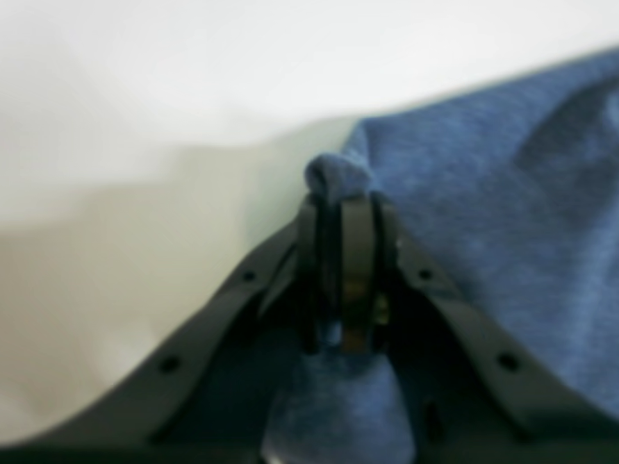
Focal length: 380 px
Q: From this vantage point, how far off is the T-shirt seen at (571,213)? A rough figure will do. Don't use digits.
A: thirteen centimetres
Q: Tell me the distance between the camera and the surface at (121,345). A rough figure will do. Don't use digits.
A: fourteen centimetres
Q: Is the surface at (355,269) nearer to the point the photo was taken from than the surface at (91,76)? Answer yes or no.
A: yes
Q: Quick check: how far is the surface at (76,344) from the T-shirt seen at (571,213)? A rough figure will do. Don't use digits.
A: eighteen centimetres
Q: What is the distance between the camera and the surface at (76,344)? A rough figure will do. Don't use digits.
A: fourteen centimetres
Q: Find the depth of the surface at (310,148). A rough figure will do. Don't use digits.
A: thirteen centimetres
